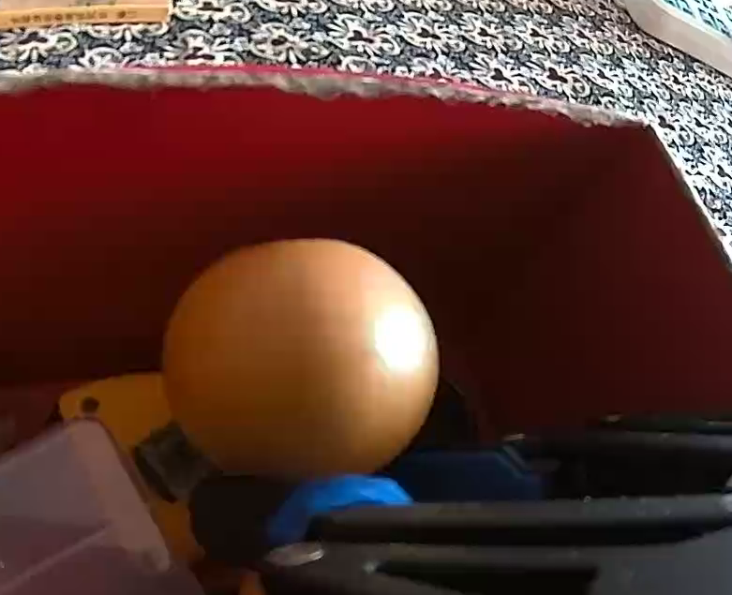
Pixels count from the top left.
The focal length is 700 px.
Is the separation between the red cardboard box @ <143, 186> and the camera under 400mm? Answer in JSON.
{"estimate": true}
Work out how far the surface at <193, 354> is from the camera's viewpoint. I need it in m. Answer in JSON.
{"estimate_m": 0.127}
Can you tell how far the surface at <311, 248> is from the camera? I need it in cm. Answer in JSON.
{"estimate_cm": 13.3}
